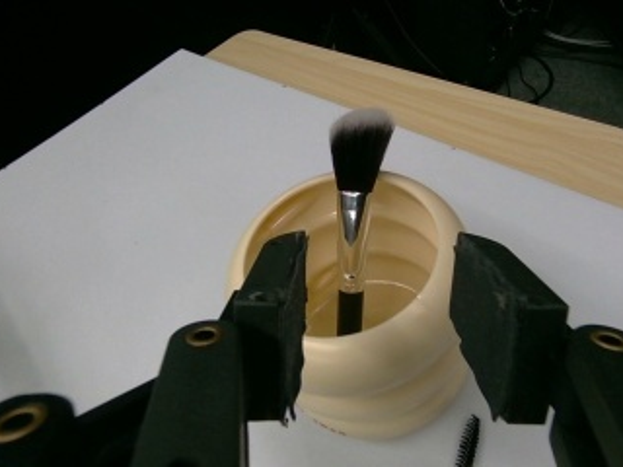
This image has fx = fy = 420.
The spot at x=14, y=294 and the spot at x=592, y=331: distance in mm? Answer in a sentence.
From the spot at x=14, y=294 to the spot at x=592, y=331 it is 405mm.
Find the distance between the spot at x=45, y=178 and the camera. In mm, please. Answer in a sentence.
The camera sees the spot at x=45, y=178 at a depth of 448mm.
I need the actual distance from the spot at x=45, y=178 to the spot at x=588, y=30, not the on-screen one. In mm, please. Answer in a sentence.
From the spot at x=45, y=178 to the spot at x=588, y=30 it is 1672mm.
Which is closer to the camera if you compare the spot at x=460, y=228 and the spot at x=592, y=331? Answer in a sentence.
Comparing the spot at x=460, y=228 with the spot at x=592, y=331, the nearer to the camera is the spot at x=592, y=331.
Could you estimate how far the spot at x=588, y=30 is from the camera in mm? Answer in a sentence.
The camera's distance to the spot at x=588, y=30 comes out to 1386mm.
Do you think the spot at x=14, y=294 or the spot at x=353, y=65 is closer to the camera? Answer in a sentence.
Comparing how far the spot at x=14, y=294 and the spot at x=353, y=65 are from the camera, the nearer is the spot at x=14, y=294.
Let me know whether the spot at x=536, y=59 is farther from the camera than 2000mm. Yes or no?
no
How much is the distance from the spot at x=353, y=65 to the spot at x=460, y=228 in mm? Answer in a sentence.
The direct distance between the spot at x=353, y=65 and the spot at x=460, y=228 works out to 357mm.
